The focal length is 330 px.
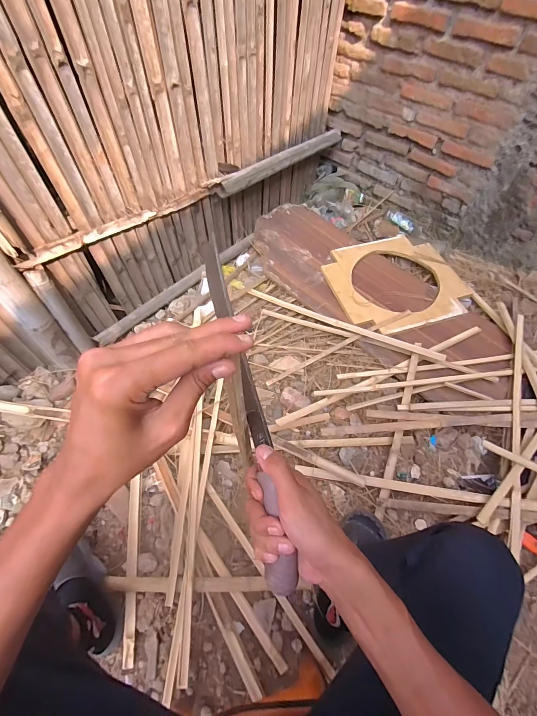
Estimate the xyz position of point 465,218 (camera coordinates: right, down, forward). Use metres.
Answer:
(0.812, -0.577, 1.378)

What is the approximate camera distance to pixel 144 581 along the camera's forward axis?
2.577 ft

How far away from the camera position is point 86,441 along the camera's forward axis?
8.37 inches

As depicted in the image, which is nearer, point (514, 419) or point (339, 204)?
point (514, 419)

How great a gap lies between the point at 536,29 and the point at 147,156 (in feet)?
3.923

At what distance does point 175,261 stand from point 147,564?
95.2 centimetres

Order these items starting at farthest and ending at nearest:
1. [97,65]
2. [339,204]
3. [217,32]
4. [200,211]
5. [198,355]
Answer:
1. [339,204]
2. [200,211]
3. [217,32]
4. [97,65]
5. [198,355]

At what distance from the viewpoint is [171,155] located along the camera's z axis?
993 millimetres

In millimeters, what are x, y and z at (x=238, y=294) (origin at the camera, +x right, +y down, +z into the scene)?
(-116, -246, 1285)

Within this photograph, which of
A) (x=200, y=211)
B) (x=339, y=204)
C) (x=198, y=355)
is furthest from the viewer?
(x=339, y=204)

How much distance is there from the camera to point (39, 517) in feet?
0.739

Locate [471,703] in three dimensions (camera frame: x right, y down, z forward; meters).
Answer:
(0.178, 0.303, 0.292)

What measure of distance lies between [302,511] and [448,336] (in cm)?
103.1

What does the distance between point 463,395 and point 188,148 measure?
113.4 centimetres

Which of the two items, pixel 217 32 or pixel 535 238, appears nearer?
pixel 217 32

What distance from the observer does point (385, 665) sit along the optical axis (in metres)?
0.300

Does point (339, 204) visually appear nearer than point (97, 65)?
No

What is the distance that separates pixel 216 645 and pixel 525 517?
786 millimetres

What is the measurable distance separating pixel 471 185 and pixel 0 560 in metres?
1.653

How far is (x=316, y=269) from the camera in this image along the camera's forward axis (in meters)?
1.306

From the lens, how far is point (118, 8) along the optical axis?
718 mm

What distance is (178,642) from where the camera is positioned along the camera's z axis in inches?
27.99

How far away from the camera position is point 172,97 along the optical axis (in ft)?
2.979
